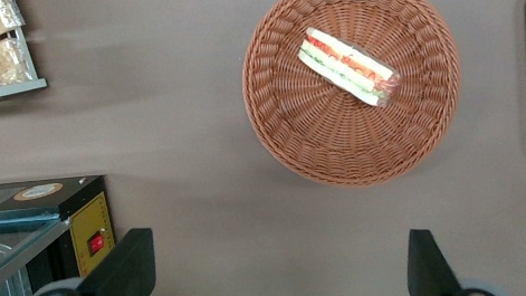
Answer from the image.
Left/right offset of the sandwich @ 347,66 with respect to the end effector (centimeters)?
5 cm to the right.
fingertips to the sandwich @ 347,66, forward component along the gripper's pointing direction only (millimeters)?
377 mm.
